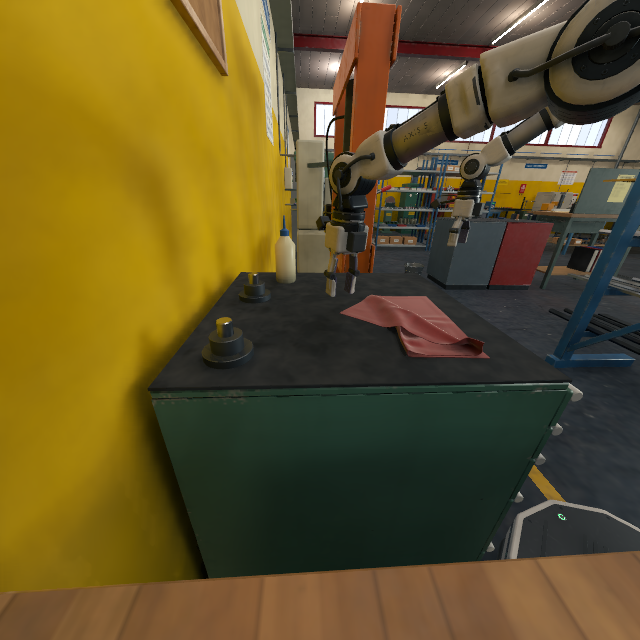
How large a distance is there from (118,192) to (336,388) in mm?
396

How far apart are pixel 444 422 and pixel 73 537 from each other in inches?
19.10

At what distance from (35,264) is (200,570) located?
2.434ft

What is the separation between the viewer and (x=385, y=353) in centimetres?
45.3

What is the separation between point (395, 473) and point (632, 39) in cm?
58.2

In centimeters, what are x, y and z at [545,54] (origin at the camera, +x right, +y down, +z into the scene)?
(22.8, -26.9, 26.6)

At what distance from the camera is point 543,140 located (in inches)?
348.97

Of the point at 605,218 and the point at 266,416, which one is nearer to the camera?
the point at 266,416

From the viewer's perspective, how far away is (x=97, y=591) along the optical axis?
0.602 feet

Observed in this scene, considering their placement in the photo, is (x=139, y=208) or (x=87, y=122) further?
(x=139, y=208)

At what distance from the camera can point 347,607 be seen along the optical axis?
179mm

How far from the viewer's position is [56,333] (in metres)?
0.260

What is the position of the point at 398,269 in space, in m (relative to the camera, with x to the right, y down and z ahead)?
(1.364, -0.878, 4.576)

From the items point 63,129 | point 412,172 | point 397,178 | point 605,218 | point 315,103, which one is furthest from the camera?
point 397,178

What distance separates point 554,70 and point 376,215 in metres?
10.038

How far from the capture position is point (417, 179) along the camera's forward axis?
850.9cm

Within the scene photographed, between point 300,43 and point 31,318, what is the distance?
7475mm

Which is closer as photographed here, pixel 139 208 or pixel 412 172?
pixel 139 208

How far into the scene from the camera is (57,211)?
26.1 cm

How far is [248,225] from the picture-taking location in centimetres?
117.9

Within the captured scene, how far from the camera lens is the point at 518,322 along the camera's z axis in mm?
2705

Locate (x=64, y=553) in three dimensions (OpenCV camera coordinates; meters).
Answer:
(-0.259, 0.237, 0.267)

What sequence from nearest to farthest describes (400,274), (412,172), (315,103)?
(400,274) → (412,172) → (315,103)
